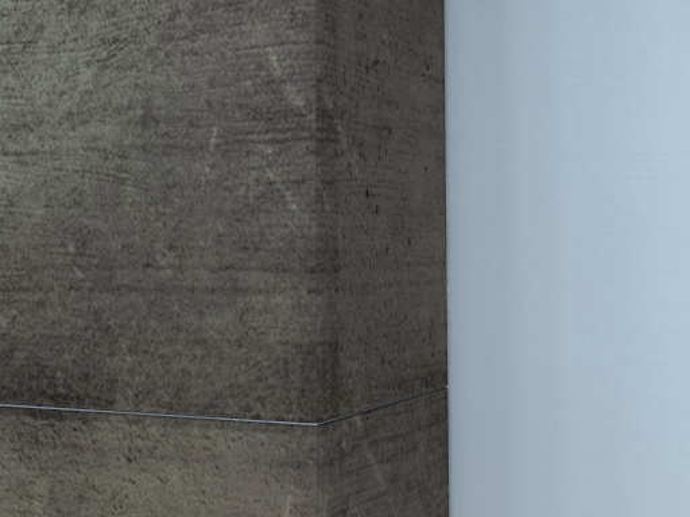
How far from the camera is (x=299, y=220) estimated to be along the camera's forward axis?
4.66 ft

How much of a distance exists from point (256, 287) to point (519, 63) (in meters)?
0.55

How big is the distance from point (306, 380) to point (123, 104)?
0.43 metres

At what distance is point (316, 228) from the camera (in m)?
1.41

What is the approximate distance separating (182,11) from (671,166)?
69 centimetres

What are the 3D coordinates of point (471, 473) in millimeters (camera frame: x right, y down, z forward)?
(184, 311, 1759)

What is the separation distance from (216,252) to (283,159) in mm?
145

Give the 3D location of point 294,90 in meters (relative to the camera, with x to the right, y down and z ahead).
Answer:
(-0.06, -0.20, 1.42)

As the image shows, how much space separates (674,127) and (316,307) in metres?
0.58

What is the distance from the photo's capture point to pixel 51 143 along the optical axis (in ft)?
5.21

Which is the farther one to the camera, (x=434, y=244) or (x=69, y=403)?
(x=434, y=244)

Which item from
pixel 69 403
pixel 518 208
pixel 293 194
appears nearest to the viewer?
pixel 293 194

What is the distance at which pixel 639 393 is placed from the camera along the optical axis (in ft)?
5.40

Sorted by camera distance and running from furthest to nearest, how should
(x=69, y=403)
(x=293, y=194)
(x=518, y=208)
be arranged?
(x=518, y=208), (x=69, y=403), (x=293, y=194)

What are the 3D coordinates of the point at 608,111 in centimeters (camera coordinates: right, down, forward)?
(37, -21, 166)

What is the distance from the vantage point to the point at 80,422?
157cm

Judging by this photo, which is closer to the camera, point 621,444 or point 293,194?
point 293,194

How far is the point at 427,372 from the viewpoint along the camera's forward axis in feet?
5.60

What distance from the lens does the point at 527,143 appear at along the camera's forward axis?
171 cm

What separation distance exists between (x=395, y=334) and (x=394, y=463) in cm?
17

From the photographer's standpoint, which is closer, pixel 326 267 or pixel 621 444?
pixel 326 267

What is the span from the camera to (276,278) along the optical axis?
1.43 m

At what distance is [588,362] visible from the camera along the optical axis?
66.0 inches
